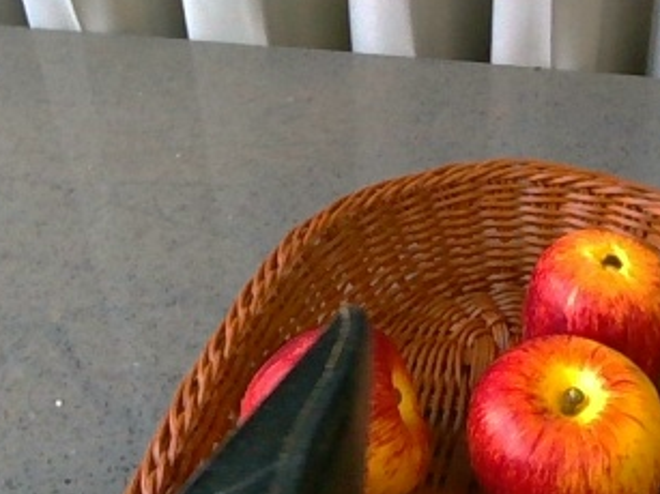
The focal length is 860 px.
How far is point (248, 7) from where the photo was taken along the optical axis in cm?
72.7

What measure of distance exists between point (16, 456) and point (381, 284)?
0.184m

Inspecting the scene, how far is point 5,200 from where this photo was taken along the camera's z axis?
0.591 m

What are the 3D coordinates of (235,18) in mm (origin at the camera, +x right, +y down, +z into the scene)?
(-81, -198, 742)

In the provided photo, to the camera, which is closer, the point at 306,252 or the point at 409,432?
the point at 409,432

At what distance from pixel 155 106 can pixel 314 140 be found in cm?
14.2

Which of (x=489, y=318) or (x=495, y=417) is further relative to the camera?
(x=489, y=318)

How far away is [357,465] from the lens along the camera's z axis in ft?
0.306

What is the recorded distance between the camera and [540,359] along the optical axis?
1.060 feet

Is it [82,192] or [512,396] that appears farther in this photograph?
[82,192]

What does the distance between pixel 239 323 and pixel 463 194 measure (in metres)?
0.146

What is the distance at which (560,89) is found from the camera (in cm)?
64.9

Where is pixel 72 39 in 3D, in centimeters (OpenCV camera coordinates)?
(-23.1, -18.9, 79.7)

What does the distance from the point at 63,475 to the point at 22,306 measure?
0.426ft

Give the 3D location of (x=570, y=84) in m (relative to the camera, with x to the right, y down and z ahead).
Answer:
(0.190, -0.128, 0.654)

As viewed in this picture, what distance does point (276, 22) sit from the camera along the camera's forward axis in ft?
2.428

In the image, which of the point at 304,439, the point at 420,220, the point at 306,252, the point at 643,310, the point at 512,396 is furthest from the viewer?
the point at 420,220

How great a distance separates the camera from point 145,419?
42.9 centimetres

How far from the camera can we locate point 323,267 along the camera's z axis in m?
0.423

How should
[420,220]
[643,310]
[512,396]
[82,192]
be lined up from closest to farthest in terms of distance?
[512,396], [643,310], [420,220], [82,192]

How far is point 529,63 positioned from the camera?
684mm

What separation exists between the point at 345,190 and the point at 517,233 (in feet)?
0.480
